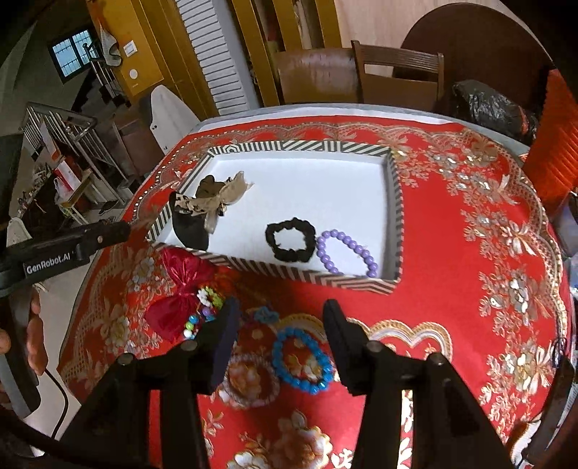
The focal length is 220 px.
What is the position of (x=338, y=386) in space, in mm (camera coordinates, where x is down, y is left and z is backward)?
(127, -54, -167)

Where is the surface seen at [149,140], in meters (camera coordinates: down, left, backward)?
(-0.516, 0.629, -0.853)

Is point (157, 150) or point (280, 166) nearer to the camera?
point (280, 166)

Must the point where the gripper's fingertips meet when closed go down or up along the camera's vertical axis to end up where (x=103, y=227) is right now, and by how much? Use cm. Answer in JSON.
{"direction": "up", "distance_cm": 5.3}

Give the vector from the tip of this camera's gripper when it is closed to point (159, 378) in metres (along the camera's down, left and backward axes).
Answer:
(0.012, 0.045, 0.067)

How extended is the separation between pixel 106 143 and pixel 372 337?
8.457ft

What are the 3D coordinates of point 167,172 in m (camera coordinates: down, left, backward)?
(-0.173, 0.261, -0.448)

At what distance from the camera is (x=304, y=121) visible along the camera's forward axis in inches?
17.52

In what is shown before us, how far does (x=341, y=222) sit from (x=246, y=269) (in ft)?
0.42

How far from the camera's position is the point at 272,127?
45.5cm

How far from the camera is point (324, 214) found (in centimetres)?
27.6

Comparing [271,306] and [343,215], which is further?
[343,215]

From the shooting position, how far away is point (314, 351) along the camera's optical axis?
18.7 cm

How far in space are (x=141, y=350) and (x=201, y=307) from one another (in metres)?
0.11

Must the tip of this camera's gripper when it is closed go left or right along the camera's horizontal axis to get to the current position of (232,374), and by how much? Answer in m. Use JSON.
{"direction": "left", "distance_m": 0.048}

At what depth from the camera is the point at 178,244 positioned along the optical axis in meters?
0.30

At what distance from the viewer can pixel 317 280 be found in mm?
215

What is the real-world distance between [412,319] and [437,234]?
4.67 inches

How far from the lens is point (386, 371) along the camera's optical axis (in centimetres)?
6.1

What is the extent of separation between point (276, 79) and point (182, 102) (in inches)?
17.76

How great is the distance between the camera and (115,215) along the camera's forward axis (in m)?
1.81

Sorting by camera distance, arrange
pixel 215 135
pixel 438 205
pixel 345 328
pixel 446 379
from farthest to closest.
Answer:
pixel 215 135
pixel 438 205
pixel 345 328
pixel 446 379

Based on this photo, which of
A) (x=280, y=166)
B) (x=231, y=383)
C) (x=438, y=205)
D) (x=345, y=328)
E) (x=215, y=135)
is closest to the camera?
(x=345, y=328)

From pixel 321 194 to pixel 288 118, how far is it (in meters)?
0.29

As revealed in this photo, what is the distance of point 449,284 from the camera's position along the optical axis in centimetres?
19.0

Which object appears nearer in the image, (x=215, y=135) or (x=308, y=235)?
(x=308, y=235)

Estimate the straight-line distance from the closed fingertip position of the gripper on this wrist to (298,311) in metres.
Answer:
0.10
